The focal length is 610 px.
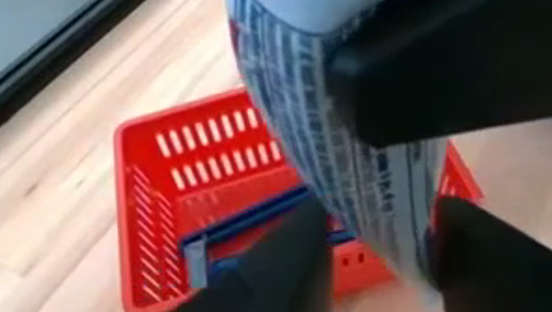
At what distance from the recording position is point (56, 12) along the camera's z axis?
2.063 metres

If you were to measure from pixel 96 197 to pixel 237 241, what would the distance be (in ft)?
0.326

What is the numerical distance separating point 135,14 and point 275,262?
435 mm

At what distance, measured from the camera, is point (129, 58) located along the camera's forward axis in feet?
1.457

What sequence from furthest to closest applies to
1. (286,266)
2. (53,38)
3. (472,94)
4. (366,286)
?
(53,38) → (366,286) → (286,266) → (472,94)

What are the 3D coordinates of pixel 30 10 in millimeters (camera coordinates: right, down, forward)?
(-827, -496, 2098)

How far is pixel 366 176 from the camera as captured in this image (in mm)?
74

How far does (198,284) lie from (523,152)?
0.611 feet

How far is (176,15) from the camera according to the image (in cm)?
47.0

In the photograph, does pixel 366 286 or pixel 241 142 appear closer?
pixel 366 286

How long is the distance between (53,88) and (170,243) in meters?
0.187

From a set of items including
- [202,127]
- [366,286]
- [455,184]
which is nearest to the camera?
[455,184]

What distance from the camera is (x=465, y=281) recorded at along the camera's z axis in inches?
3.41

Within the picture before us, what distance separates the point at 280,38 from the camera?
0.060 metres

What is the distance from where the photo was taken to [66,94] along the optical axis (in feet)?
1.414

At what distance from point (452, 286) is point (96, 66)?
1.297ft

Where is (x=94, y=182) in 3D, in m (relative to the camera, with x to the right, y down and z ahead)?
(-0.107, 0.015, 0.372)

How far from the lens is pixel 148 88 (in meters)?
0.420

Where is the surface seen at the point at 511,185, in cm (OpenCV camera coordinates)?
(12.5, 1.6, 31.2)

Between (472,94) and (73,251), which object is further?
(73,251)

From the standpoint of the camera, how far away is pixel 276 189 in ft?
1.103

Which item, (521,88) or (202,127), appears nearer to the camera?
(521,88)

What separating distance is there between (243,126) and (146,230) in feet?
0.252
